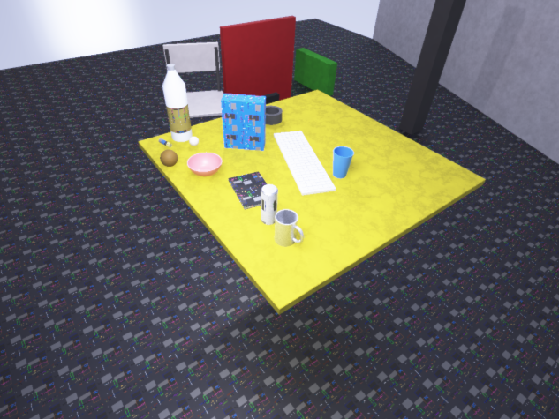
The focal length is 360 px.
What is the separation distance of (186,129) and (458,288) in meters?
1.812

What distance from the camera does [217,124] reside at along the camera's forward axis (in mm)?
1680

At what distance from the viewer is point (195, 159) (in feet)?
4.603

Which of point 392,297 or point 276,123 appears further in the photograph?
point 392,297

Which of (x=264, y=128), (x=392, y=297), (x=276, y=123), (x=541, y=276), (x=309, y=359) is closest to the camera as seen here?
(x=264, y=128)

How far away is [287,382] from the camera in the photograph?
1720 mm

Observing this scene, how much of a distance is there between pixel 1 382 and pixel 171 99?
60.43 inches

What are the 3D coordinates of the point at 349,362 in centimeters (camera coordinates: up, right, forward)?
(-76.8, 35.1, 180.6)

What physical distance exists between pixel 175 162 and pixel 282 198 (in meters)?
0.447

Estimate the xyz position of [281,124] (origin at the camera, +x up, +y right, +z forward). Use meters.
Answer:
(0.403, 0.008, 1.703)

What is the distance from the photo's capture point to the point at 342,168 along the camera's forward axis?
1358mm

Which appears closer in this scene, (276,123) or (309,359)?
(276,123)

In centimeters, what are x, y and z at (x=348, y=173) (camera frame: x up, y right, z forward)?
(14.5, 27.3, 142.6)

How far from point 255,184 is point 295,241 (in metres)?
0.328

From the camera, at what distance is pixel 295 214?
109.5 centimetres

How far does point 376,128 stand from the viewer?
1.713 m

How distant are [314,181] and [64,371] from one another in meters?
1.506

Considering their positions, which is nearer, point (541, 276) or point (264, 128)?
point (264, 128)

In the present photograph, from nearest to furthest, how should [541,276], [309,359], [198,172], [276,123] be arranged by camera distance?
[198,172] < [276,123] < [309,359] < [541,276]

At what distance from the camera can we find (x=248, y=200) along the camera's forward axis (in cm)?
126.2

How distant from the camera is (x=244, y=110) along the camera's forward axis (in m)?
1.411

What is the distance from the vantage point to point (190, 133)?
1563 millimetres

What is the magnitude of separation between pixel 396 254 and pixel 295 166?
1.272 metres
